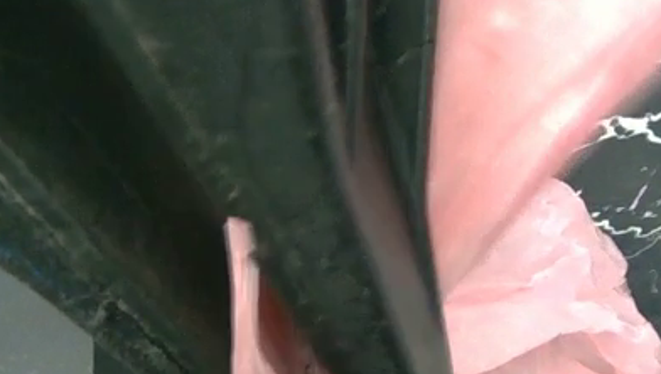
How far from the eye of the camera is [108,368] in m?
0.518

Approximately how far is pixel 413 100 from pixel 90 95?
0.034 m

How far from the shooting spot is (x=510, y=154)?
0.099 metres

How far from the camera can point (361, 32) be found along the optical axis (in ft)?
0.226

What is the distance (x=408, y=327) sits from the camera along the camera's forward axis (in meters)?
0.073

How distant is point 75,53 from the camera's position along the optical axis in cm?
7.0

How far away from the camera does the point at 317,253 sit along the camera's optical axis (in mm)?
64

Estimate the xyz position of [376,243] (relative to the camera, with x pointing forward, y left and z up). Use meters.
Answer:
(0.066, -0.004, -0.005)

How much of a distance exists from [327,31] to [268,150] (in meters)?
0.012

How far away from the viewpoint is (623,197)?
430 mm

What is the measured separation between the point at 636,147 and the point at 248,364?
0.418 meters

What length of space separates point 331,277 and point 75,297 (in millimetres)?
24

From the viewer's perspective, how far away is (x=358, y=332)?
69 mm

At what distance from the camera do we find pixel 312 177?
0.058 meters

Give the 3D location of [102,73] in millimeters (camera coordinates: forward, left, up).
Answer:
(73, 22, 11)

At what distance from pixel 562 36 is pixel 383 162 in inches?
1.47

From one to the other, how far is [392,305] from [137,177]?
2.8 centimetres

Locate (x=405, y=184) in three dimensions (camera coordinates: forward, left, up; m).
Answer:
(0.081, -0.008, 0.000)
